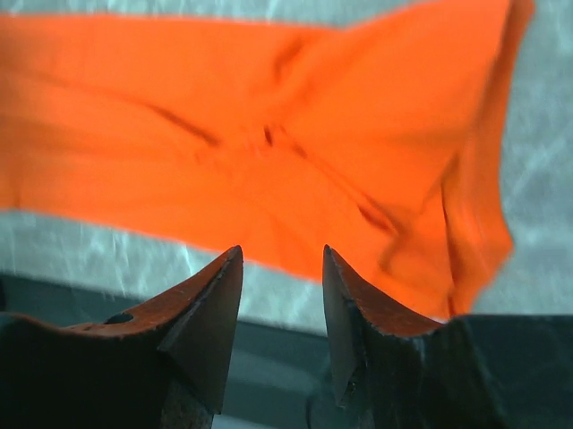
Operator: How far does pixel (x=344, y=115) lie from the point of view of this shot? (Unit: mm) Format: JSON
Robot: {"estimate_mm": 269}
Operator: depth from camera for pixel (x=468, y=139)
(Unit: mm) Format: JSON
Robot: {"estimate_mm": 252}
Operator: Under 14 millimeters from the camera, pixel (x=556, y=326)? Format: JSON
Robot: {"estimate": false}
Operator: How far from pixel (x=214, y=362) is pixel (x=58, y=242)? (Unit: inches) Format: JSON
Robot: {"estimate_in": 14.4}
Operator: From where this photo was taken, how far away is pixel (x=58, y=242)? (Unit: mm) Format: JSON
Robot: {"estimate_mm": 382}
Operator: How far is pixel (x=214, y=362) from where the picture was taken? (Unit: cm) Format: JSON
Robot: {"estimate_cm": 10.1}
